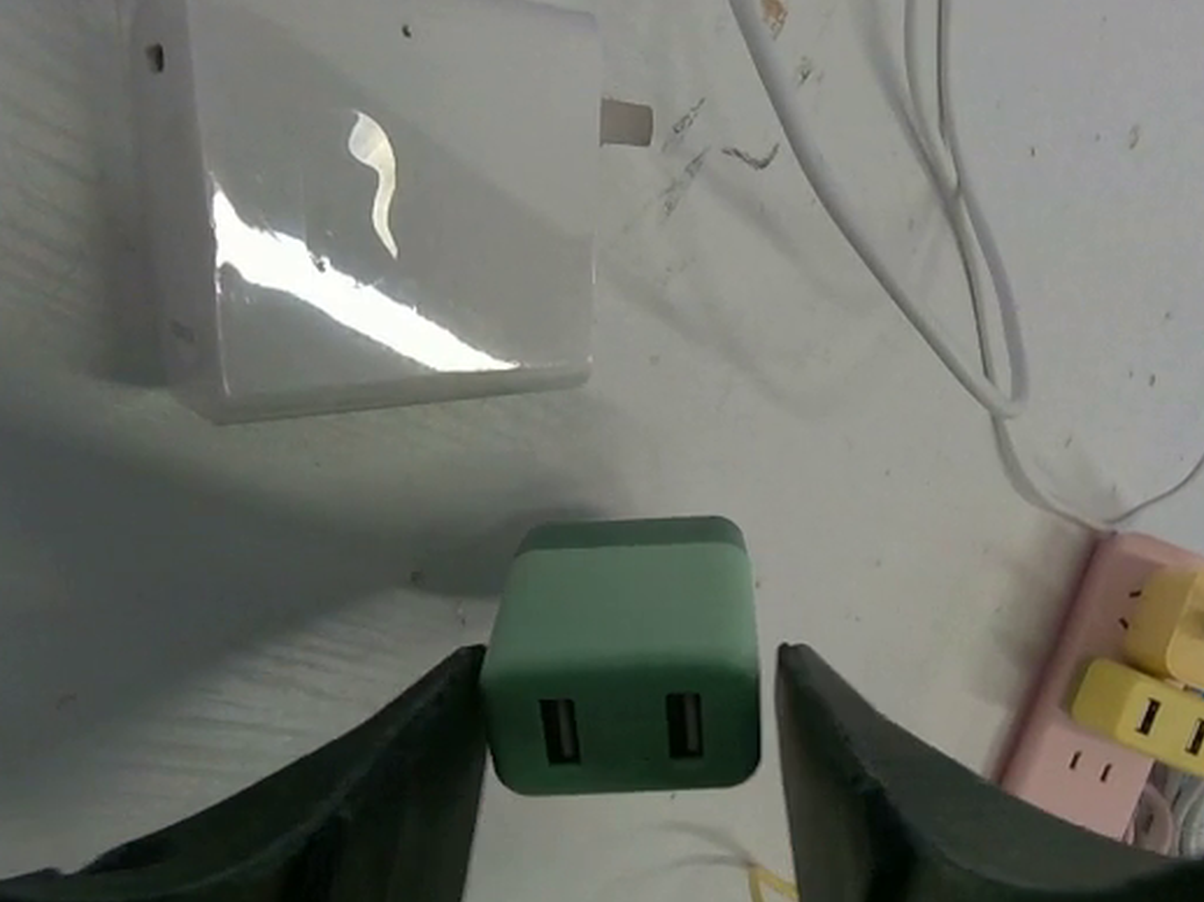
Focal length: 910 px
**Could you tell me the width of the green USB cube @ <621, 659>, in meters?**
Around 0.037 meters across.

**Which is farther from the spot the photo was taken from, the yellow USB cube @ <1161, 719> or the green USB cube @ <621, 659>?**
It's the yellow USB cube.

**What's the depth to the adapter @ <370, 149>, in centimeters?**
11.0 centimeters or so.

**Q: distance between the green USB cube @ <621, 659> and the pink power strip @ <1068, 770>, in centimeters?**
About 29.1 centimeters apart.

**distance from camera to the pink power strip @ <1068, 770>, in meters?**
The camera is 0.350 meters from the pink power strip @ <1068, 770>.

